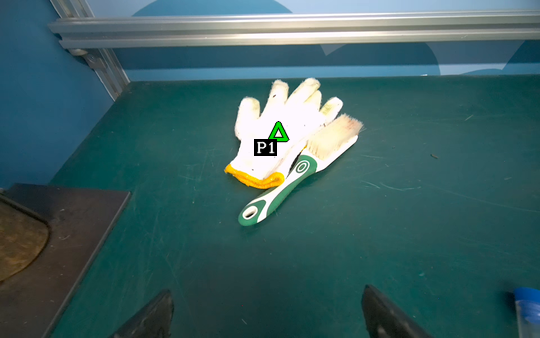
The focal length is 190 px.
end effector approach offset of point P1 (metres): 0.164
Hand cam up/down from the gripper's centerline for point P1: up
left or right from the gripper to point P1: right
